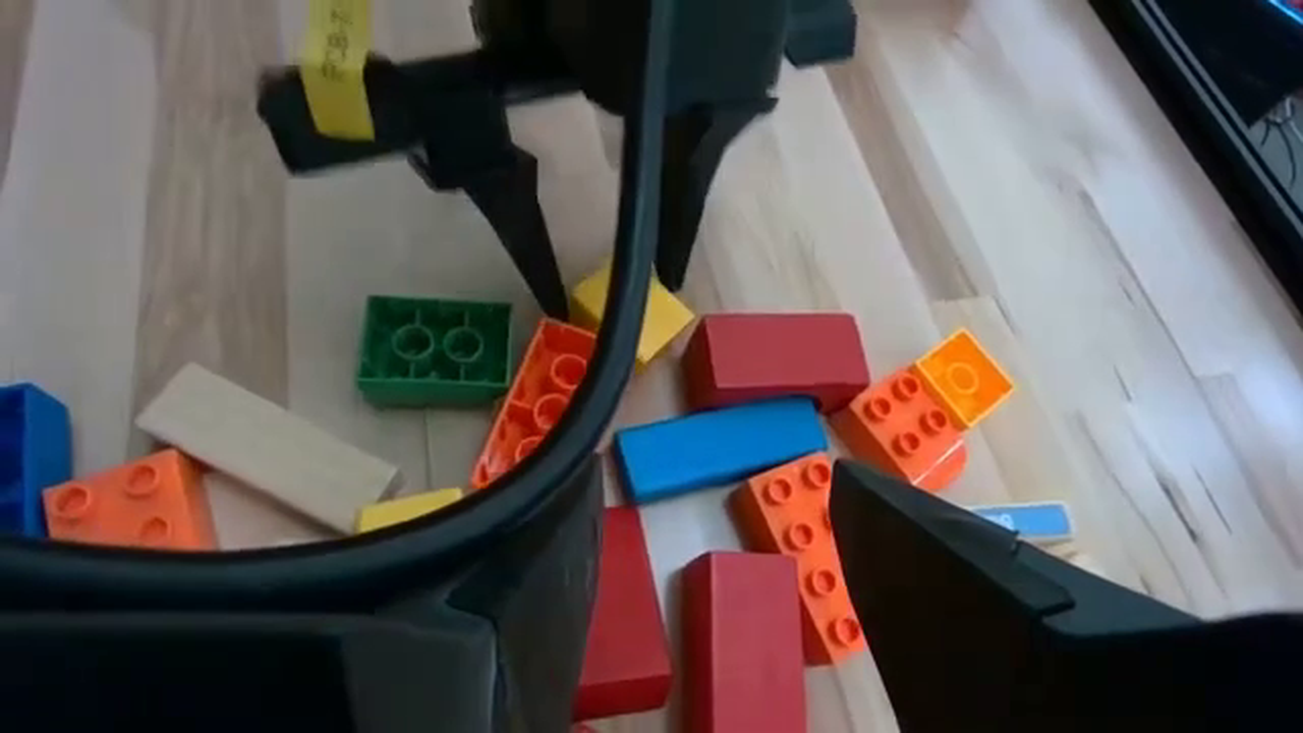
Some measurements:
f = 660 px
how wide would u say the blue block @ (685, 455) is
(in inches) 1.0
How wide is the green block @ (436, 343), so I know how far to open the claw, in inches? 1.9
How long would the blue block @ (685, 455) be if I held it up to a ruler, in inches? 3.0
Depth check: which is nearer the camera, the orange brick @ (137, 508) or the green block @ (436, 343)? orange brick
